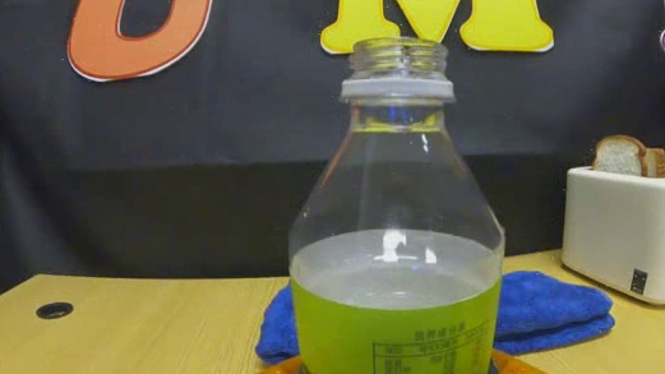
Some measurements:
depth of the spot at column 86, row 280 It's roughly 519 mm from the lens.
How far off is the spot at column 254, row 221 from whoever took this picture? The depth is 519 mm.
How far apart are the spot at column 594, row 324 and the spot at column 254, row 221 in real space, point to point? It comes to 415 mm.
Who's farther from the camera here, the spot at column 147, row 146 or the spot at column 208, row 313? That's the spot at column 147, row 146.
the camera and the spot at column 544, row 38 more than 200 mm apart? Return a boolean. True
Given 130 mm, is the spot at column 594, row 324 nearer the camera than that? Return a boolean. False
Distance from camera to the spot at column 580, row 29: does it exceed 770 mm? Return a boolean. False
